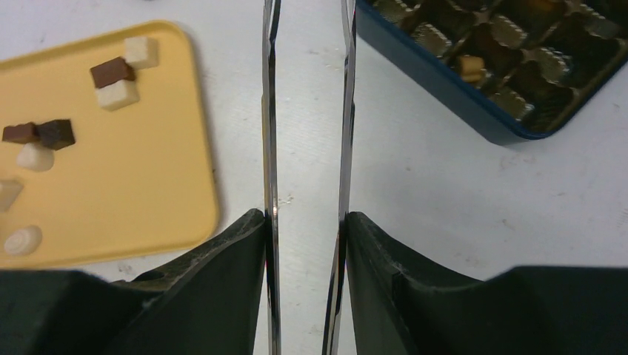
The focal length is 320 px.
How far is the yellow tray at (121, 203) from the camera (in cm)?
32.7
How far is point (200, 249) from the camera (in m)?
0.097
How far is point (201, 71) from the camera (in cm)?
31.2
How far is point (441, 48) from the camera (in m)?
0.275
